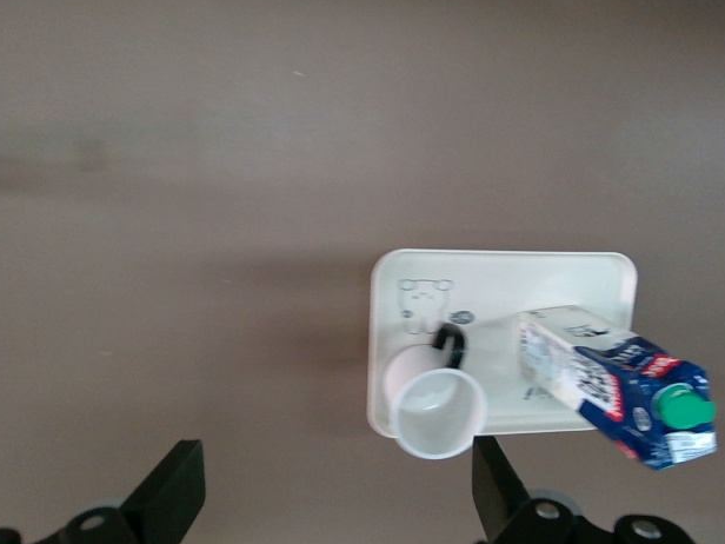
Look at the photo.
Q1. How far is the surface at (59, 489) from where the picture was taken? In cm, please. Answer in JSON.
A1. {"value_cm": 49.6}

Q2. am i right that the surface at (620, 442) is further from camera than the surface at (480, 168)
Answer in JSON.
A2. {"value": false}

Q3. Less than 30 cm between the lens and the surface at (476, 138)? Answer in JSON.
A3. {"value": false}

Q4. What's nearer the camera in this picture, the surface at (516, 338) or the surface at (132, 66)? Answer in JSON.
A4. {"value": "surface at (132, 66)"}

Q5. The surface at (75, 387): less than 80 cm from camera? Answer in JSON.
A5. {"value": true}

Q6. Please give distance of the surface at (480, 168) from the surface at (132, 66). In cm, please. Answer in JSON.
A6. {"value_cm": 35.6}

